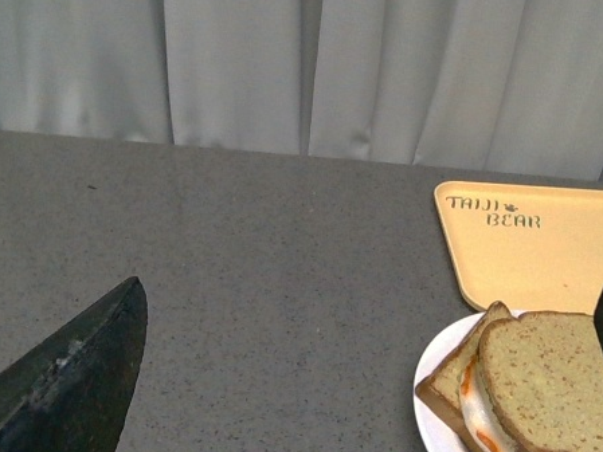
Query: Please tell me whether the surface at (63, 93) or the surface at (591, 34) is farther from the camera.
Result: surface at (63, 93)
Query: Please tell me whether the surface at (474, 306) or the surface at (152, 399) is farther from the camera.
Result: surface at (474, 306)
Query: Please tell me whether the surface at (12, 287) or the surface at (177, 93) is farther from the camera.
Result: surface at (177, 93)
Query: Camera distance of the surface at (439, 193) in cm? Digits only.
Result: 65.5
